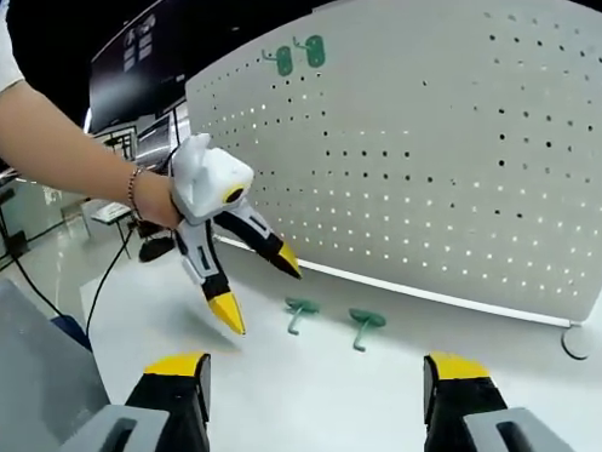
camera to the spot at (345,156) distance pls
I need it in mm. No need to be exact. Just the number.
300

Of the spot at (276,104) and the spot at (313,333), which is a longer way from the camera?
spot at (276,104)

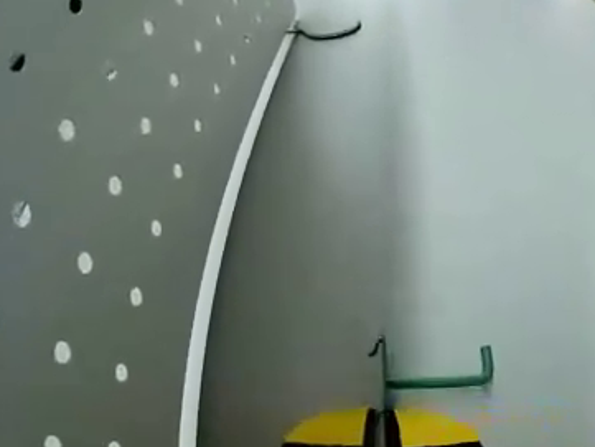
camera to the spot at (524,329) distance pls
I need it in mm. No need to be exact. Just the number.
115

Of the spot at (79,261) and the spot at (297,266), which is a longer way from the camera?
spot at (297,266)

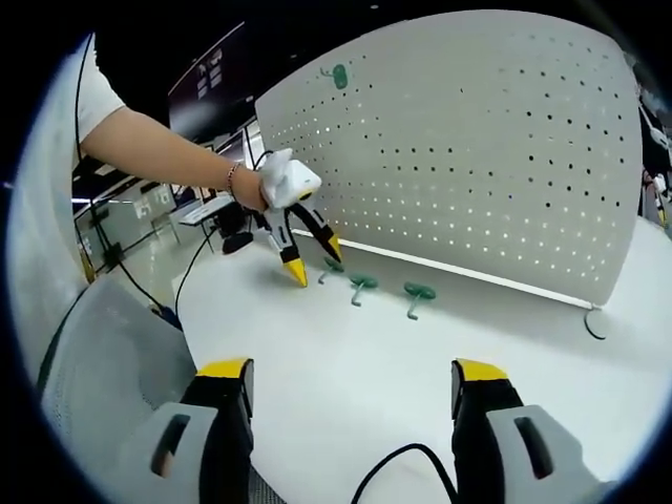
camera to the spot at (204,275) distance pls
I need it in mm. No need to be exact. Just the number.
464

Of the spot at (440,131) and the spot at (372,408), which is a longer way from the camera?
spot at (440,131)

